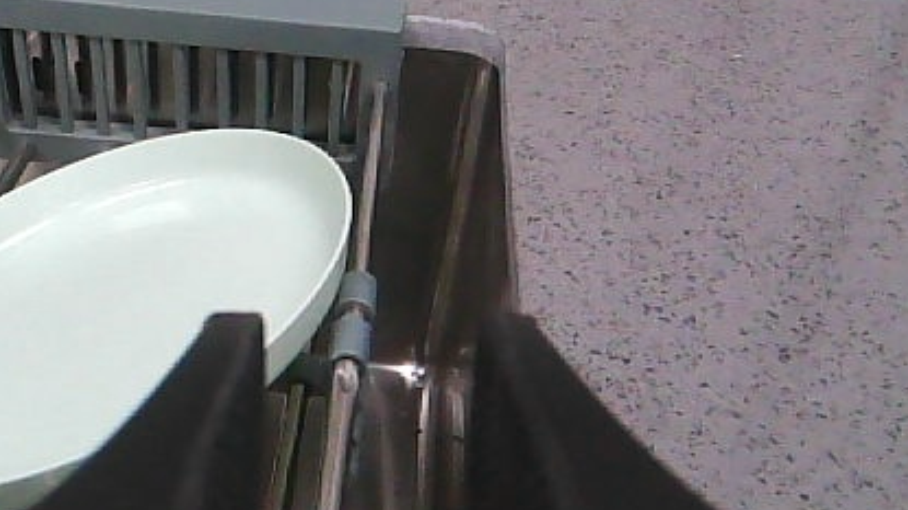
| the plate along-axis offset from fingertips | 240 mm. |
| the plate sideways correction | Left 99 mm. |
